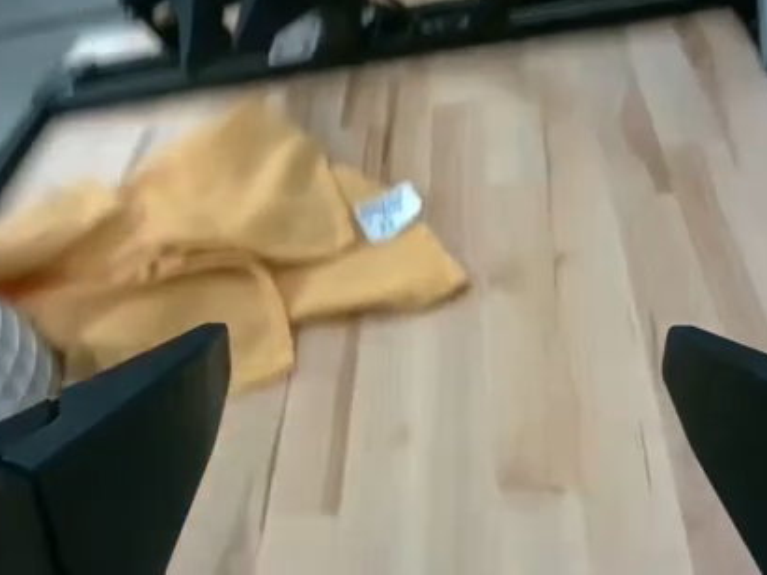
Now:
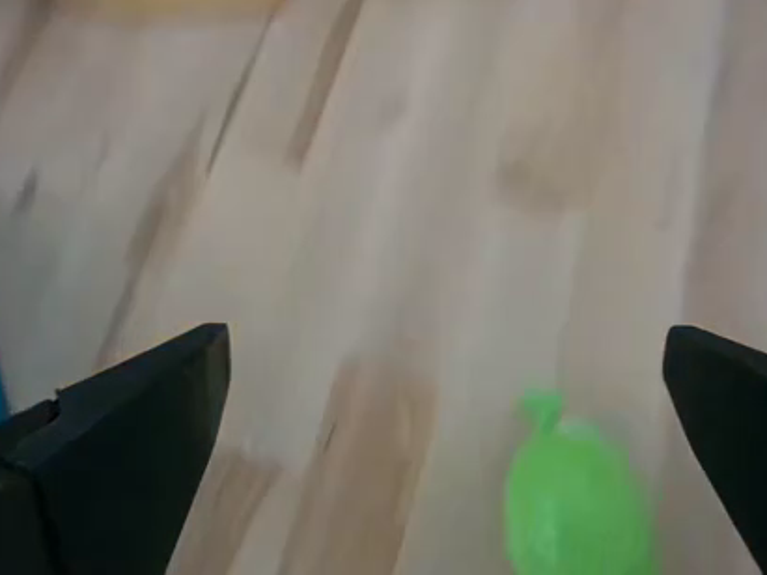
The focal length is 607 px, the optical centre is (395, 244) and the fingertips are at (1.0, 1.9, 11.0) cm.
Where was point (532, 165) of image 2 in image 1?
[528, 458]
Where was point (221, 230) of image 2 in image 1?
out of view
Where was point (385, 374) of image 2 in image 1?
out of view
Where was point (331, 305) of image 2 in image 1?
out of view
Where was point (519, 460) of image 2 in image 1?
out of view
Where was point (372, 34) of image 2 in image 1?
[370, 374]
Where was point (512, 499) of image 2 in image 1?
out of view
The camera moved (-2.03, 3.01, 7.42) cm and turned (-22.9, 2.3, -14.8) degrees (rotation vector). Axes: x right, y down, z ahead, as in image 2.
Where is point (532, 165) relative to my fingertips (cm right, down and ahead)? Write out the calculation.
Same point in image 1: (528, 458)
Lens distortion: small
With the camera's turn undone = (528, 458) rotated by (22.9, -2.3, 14.8) degrees = (470, 231)
Shift in y = 231 - 165 = 66 px
Pixels from centre = 231 - 244 = -13 px
Depth = (focal length · move down - pixels from centre · move ahead) / shift = (607 · 3.01 - (-13) · 7.42) / 66 = (1827.07 - (-96.46)) / 66 = 1923.53 / 66 = 29.1 cm
Right of the camera = (x - centre x) · depth / focal length = (532 - 395) · 29.1 / 607 = 6.6 cm
Down from the camera = (y - centre y) · depth / focal length = (165 - 244) · 29.1 / 607 = -3.8 cm
Offset = (right, down, depth) - fingertips = (6.6, -3.8, 29.1) - (1.0, 1.9, 11.0) = (5.6, -5.7, 18.1) cm
Would the fingertips close on that exact spot? no
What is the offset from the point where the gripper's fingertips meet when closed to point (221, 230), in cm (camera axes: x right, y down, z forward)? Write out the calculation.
Same point in image 1: out of view, so can't triangulate
Depth by eye ≈ 27.9 cm
Right of the camera = (x - centre x) · depth / focal length = (221 - 395) · 27.9 / 607 = -8.0 cm
Down from the camera = (y - centre y) · depth / focal length = (230 - 244) · 27.9 / 607 = -0.6 cm
Offset = (right, down, depth) - fingertips = (-8.0, -0.6, 27.9) - (1.0, 1.9, 11.0) = (-9.0, -2.5, 16.9) cm
Would the fingertips close on that exact spot? no
